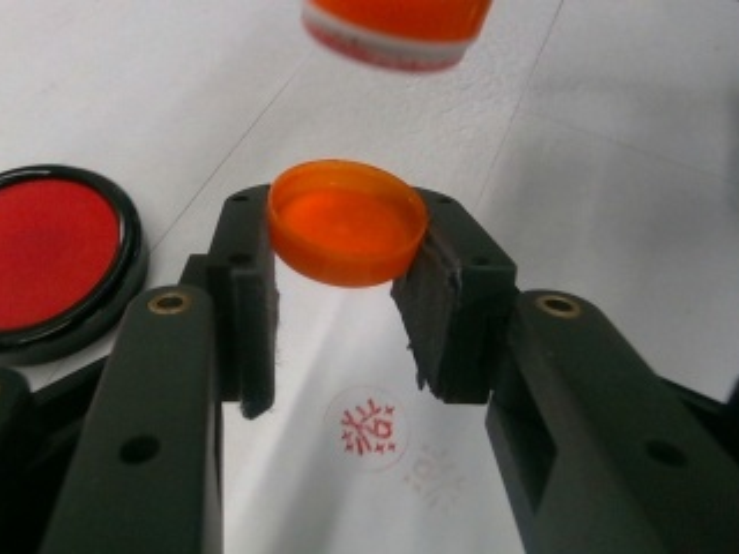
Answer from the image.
The real width of the shallow orange cap at (347,215) is roughly 1.0 inches.
